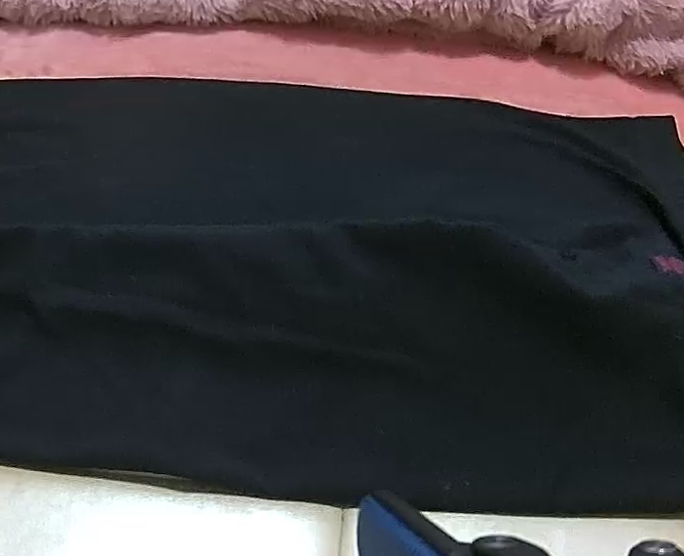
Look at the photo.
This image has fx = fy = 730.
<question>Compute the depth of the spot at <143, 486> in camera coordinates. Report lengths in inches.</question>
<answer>13.5</answer>
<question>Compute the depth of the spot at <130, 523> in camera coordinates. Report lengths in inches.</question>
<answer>12.9</answer>
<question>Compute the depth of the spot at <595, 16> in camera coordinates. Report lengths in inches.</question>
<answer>23.5</answer>
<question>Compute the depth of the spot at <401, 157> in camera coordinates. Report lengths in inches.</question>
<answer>20.7</answer>
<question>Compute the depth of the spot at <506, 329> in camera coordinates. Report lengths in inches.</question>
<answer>17.1</answer>
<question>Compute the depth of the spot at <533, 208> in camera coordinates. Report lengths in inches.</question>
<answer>19.9</answer>
